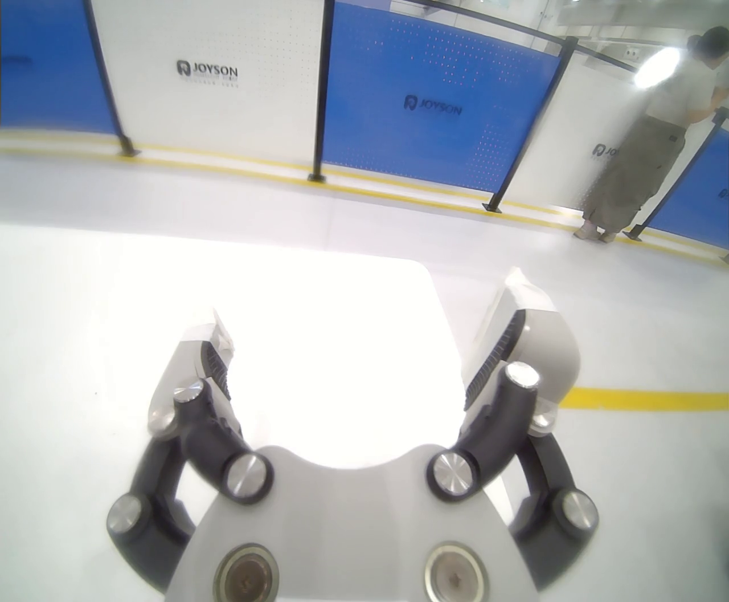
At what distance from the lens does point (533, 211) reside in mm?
2451

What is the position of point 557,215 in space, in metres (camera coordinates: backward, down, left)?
(-2.473, -0.669, -1.853)

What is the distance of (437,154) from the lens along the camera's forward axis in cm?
208.4

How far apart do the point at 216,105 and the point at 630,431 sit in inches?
120.45

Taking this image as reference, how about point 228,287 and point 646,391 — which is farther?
point 646,391

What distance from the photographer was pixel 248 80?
69.48 inches

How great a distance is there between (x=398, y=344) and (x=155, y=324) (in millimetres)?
293

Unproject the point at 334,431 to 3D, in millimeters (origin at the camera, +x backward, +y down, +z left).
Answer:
(-262, 138, 24)

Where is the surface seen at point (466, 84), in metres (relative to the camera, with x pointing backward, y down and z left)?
(-1.768, -1.356, -0.725)

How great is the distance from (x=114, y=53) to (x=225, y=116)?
0.788m

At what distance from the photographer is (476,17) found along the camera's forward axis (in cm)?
154.5

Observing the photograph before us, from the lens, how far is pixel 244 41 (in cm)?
162.0

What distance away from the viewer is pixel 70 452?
0.695ft

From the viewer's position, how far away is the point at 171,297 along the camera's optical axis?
1.140 ft

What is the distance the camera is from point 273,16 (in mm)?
1539

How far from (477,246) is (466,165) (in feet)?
2.339

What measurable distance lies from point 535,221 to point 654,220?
4.797 ft

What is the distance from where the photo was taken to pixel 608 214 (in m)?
2.164

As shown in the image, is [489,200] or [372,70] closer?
[372,70]

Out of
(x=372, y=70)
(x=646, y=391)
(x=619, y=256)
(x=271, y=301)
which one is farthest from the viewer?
(x=619, y=256)

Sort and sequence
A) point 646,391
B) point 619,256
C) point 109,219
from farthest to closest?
point 619,256 → point 109,219 → point 646,391

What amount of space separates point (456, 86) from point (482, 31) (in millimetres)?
325
